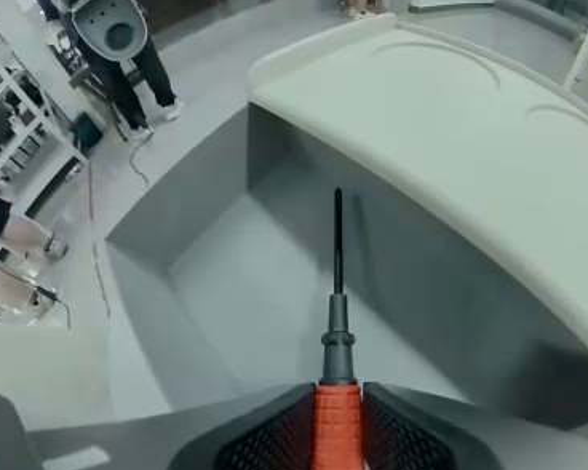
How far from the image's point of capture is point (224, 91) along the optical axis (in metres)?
1.889

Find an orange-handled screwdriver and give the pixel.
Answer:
(336, 426)

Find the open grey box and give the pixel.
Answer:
[237,264]

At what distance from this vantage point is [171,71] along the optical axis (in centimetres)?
248.2

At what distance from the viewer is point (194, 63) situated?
8.139 ft

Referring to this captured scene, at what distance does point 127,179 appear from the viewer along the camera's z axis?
163.1cm

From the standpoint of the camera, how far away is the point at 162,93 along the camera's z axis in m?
1.697

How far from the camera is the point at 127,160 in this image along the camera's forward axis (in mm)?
1769
